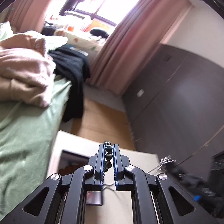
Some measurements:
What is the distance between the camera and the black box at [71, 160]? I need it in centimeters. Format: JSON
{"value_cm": 22.5}
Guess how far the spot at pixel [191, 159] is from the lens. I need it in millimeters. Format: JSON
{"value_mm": 516}
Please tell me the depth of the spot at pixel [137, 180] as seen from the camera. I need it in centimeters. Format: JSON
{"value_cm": 6.0}
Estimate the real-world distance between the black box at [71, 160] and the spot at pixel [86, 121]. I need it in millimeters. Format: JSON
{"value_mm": 803}
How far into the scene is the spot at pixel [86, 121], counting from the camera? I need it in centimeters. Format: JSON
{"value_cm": 101.3}
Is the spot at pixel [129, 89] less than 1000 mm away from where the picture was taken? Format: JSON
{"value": false}
